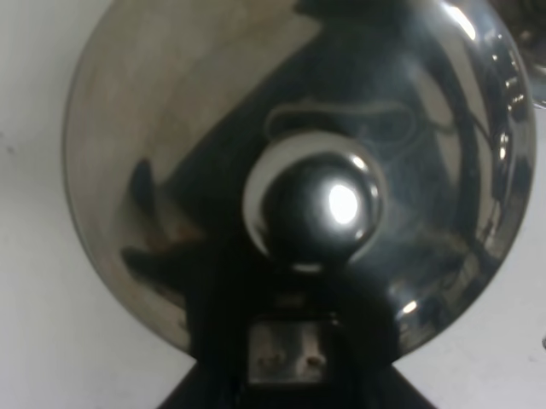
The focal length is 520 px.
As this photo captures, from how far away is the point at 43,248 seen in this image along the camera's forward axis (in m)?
0.209

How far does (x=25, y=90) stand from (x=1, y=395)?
12.4 cm

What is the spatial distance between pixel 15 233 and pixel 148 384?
0.080m

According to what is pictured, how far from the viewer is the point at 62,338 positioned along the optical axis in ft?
0.684

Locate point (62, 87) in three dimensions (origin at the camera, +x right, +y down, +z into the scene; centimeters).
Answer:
(-8.5, -4.8, 20.8)

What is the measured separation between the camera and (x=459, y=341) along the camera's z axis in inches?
7.59

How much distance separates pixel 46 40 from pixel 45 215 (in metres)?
0.070

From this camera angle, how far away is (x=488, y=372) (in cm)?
19.1

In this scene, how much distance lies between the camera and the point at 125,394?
0.672ft

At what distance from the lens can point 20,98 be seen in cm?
21.0

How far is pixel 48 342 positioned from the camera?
0.686 ft

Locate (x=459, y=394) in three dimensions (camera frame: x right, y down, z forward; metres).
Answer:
(0.067, 0.069, 0.192)

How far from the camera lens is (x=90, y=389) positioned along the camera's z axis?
207 millimetres

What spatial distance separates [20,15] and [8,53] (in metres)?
0.016

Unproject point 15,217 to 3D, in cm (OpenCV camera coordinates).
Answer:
(-10.5, 0.4, 21.0)

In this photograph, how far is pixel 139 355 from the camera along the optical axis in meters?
0.205

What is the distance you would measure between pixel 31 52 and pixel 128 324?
0.379ft
